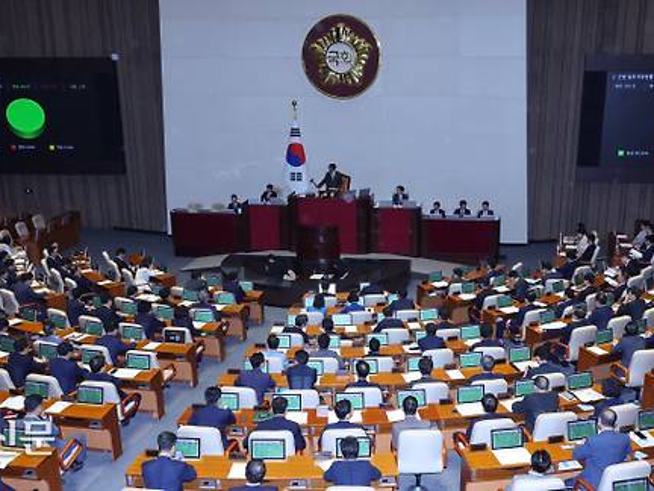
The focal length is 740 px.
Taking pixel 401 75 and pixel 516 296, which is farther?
pixel 401 75

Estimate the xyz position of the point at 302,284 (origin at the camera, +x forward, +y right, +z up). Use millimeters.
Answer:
(18688, -618, -968)

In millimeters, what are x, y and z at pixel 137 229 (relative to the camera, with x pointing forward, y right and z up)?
(26408, -6632, 557)

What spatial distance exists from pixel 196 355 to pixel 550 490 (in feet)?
25.7

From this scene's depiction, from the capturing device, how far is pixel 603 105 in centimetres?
2187

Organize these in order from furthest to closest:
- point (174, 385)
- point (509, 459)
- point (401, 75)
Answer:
point (401, 75) → point (174, 385) → point (509, 459)

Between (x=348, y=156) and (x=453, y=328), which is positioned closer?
(x=453, y=328)

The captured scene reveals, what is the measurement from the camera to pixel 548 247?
23532mm

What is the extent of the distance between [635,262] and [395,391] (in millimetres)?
8447

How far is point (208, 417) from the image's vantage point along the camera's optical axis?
10.0 metres

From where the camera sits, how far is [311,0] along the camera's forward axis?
22576mm

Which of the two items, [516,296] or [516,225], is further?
[516,225]

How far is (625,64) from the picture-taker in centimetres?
2148

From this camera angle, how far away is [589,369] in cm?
1286

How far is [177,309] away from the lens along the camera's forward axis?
14509 mm

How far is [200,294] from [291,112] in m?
9.45

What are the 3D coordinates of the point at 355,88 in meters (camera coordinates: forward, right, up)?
(22.97, 0.87, 4.85)

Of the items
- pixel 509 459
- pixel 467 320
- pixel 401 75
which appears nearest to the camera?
pixel 509 459

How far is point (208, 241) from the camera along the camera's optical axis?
74.7 ft

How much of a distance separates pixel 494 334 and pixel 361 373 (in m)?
5.20

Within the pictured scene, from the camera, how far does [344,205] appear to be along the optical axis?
21.2m

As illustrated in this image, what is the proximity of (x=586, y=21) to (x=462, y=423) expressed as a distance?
15882 mm

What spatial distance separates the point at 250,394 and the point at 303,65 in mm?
14444
